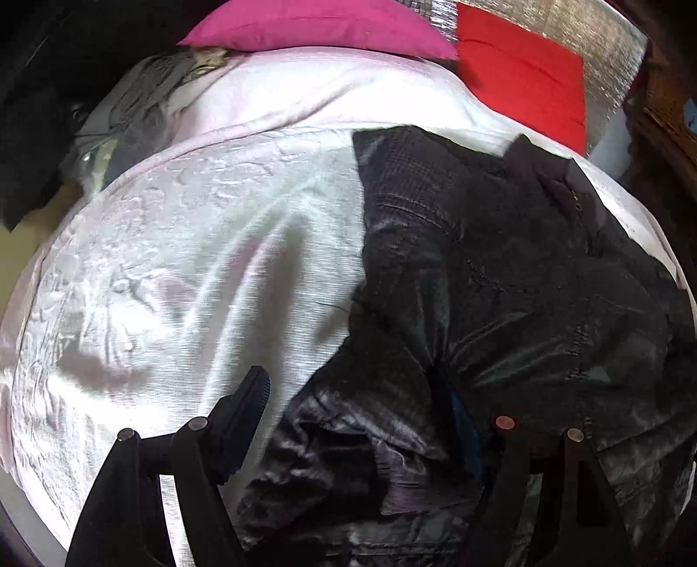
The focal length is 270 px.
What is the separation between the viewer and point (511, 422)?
0.214 feet

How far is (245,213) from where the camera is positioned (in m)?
0.187

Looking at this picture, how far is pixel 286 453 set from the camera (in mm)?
101

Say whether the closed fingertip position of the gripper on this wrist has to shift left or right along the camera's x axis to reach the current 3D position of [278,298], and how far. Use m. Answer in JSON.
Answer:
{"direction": "left", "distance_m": 0.041}

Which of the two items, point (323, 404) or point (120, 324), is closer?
point (323, 404)

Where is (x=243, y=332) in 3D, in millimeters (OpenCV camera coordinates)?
(-58, 18, 138)

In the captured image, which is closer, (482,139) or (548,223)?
(548,223)

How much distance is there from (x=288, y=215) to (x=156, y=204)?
0.151m

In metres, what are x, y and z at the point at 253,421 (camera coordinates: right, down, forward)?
(-0.034, 0.044, 0.086)

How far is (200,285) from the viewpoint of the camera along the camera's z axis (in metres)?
0.155

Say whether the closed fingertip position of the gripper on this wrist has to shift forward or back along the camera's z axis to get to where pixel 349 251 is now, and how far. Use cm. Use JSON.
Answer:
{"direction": "forward", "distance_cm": 4.3}

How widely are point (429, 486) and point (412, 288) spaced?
0.295ft

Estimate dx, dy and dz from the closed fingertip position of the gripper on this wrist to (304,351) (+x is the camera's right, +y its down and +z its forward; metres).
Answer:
(-0.023, -0.007, 0.008)

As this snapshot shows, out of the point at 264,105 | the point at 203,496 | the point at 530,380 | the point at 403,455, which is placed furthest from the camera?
the point at 264,105

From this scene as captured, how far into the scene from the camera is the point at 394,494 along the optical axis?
86 mm

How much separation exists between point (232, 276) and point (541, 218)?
0.254m

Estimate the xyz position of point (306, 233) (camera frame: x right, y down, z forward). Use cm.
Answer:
(-2.9, -4.5, 17.9)

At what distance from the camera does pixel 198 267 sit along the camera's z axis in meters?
0.162

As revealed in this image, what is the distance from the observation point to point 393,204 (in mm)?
149

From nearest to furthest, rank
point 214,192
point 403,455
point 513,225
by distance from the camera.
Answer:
point 403,455 < point 513,225 < point 214,192

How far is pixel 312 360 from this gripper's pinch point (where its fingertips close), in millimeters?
20

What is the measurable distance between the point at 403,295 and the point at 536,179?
237mm

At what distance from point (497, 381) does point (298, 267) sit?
135mm

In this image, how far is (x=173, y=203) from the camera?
0.661 feet

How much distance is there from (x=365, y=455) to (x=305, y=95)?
394 mm

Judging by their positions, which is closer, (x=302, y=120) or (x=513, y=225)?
(x=513, y=225)

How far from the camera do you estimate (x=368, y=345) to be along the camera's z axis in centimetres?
11.3
